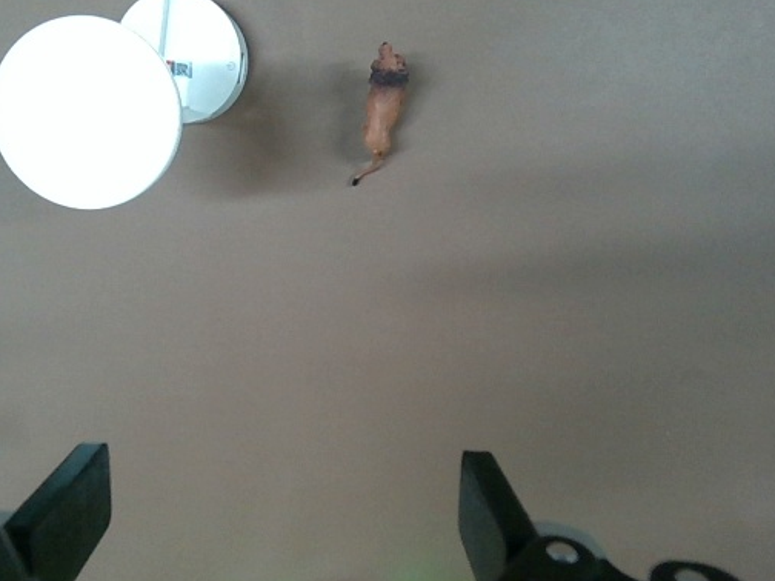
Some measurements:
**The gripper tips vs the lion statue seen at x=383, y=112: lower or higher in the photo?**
Lower.

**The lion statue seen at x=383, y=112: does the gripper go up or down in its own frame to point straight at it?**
Up.

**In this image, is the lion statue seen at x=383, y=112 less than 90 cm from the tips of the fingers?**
Yes.

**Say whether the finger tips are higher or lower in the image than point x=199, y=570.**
Higher.

